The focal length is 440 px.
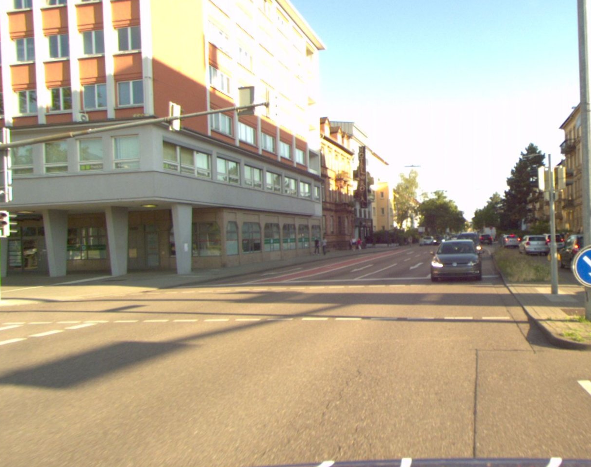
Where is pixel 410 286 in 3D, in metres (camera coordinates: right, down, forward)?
(3.94, 1.80, 14.42)

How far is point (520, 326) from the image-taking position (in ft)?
23.9

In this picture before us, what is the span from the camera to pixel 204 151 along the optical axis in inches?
1133

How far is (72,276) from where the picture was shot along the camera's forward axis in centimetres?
3062

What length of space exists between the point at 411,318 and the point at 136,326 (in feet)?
19.6

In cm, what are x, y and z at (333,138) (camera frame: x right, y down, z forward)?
(482, -1084, 5135)

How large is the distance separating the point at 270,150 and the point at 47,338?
2946cm

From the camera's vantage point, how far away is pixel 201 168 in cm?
2904

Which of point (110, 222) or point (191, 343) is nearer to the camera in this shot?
point (191, 343)

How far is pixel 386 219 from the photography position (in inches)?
2921

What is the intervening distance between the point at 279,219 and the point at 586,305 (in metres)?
30.9

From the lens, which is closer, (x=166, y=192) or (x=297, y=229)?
(x=166, y=192)

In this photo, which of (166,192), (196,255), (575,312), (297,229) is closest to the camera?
(575,312)

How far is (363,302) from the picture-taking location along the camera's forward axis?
1183 centimetres

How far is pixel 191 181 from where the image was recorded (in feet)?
90.1

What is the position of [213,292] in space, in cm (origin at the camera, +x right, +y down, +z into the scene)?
(-277, 220, 1771)

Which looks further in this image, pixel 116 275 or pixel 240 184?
pixel 240 184

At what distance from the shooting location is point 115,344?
28.7 feet

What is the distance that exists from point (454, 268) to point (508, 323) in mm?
7000

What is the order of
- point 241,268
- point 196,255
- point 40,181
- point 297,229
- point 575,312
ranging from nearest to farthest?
point 575,312 → point 40,181 → point 241,268 → point 196,255 → point 297,229

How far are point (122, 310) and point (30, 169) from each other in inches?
690

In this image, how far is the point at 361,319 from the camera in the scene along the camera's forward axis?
9.09 metres

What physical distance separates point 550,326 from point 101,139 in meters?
24.4
